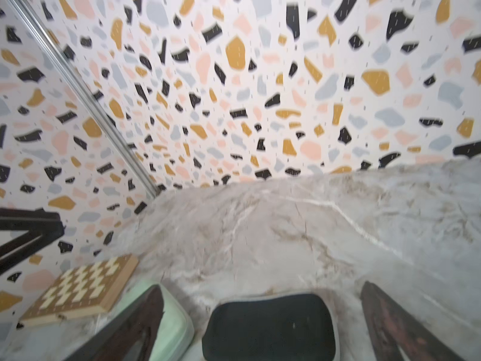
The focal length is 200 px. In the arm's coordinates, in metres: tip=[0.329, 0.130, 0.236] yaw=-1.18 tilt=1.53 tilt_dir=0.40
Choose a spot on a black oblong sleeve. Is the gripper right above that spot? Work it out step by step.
Black oblong sleeve: at (269, 325)
Spot straight below the gripper: below the image
Gap right in the image ≈ -0.058 m
Gap up in the image ≈ 0.088 m
Image right, in the arm's axes = (cos(yaw), sin(yaw)) = (cos(-1.18), sin(-1.18)) = (0.381, -0.925)
Image up, in the arm's axes = (-sin(yaw), cos(yaw)) = (0.925, 0.381)
Move = gap right × image right + gap up × image up = -0.058 × (0.381, -0.925) + 0.088 × (0.925, 0.381) = (0.059, 0.087) m
New position = tip + move = (0.329, 0.130) + (0.059, 0.087) = (0.388, 0.217) m
Distance to move = √(0.059² + 0.087²) = 0.105 m
Lined up (within 0.02 m)? 0.105 ≥ 0.02, so no
